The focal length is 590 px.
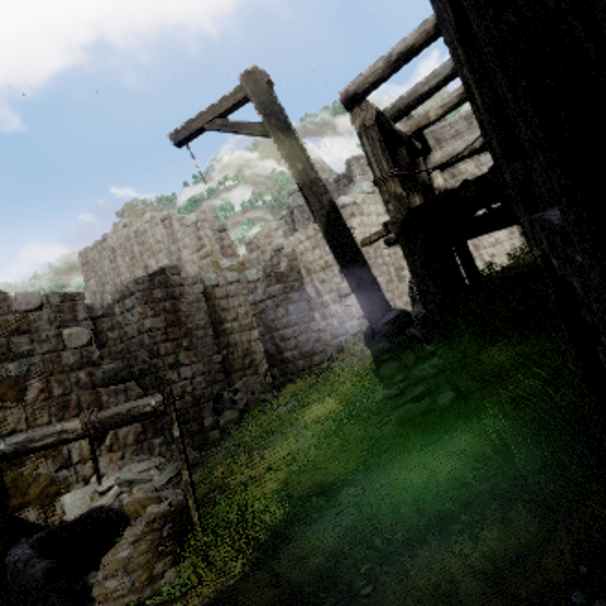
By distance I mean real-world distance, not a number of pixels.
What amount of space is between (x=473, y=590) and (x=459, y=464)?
1.72 metres

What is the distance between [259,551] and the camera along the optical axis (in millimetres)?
5486

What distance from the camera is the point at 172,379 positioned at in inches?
570

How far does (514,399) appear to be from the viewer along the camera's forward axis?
563 centimetres

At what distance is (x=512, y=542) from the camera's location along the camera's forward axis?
9.93 feet

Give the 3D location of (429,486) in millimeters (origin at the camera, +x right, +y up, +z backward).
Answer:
(938, -1346, -4618)

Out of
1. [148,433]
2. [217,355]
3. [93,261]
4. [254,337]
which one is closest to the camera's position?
[148,433]

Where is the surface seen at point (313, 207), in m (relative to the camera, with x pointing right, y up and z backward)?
(0.12, 1.16, -7.05)

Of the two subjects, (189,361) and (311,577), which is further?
(189,361)

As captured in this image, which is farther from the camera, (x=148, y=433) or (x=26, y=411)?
(x=148, y=433)

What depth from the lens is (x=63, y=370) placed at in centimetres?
1294

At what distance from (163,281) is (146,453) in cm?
407

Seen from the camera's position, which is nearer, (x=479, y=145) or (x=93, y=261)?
(x=479, y=145)

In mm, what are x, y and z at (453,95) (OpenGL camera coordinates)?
(3809, 5260, -14479)

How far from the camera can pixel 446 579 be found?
10.1 feet

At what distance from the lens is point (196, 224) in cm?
2887

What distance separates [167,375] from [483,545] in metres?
12.1

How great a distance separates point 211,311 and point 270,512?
17127mm

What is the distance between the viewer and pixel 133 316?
580 inches

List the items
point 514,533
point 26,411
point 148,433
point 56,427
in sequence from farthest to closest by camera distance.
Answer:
point 148,433 → point 26,411 → point 56,427 → point 514,533

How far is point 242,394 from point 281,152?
1006 centimetres

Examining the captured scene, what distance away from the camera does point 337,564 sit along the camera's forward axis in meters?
4.21

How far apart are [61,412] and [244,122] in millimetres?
8244
